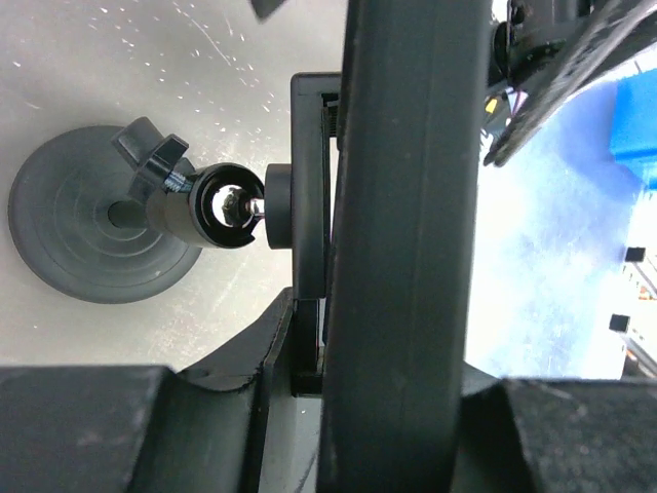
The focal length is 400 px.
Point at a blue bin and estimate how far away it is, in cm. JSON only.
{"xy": [632, 146], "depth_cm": 61.0}
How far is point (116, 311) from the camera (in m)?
0.261
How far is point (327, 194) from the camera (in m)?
0.107
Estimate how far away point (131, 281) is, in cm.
26.2
